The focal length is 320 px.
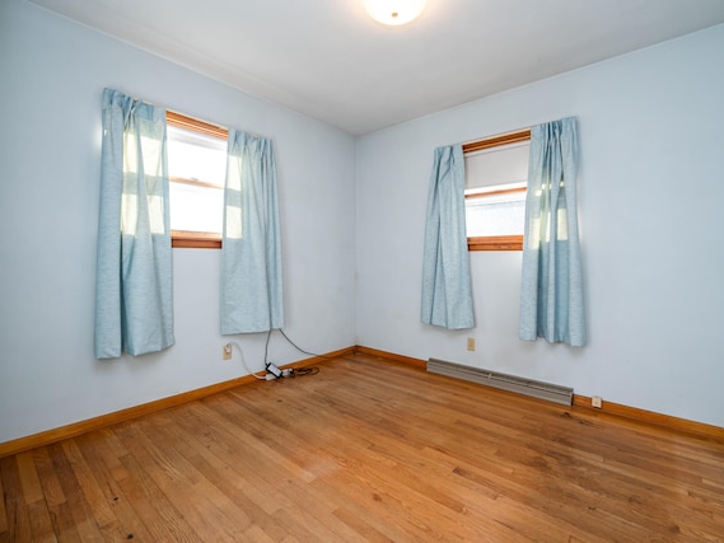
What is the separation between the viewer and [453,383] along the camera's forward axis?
282 centimetres

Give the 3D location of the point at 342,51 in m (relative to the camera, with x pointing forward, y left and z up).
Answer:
(2.21, 0.12, 1.52)

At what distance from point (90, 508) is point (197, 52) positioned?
2684 millimetres

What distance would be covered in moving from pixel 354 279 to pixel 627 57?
3.03m

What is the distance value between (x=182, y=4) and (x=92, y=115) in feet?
2.91

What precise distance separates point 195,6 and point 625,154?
2869mm

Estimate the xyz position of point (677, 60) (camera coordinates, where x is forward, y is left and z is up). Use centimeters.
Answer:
(194, -204, 136)

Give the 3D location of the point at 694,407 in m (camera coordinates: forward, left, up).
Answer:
(1.91, -2.11, -0.86)

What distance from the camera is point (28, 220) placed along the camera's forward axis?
1.92 m

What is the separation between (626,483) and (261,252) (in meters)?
2.79

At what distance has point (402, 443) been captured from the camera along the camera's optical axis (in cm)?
188

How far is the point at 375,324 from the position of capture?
3.67 meters

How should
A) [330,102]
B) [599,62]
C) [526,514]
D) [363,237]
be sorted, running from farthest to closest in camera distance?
1. [363,237]
2. [330,102]
3. [599,62]
4. [526,514]

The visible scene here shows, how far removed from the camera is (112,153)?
2.09 m

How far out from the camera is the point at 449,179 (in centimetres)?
294

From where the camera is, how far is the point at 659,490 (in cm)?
143

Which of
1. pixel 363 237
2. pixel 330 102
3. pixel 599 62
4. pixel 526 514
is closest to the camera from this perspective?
pixel 526 514

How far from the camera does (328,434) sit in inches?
78.9

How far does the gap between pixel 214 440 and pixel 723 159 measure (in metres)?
3.50

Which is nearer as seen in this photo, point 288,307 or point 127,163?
point 127,163

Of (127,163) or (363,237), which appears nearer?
(127,163)

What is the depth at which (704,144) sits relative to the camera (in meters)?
1.86

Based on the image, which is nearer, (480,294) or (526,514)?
(526,514)
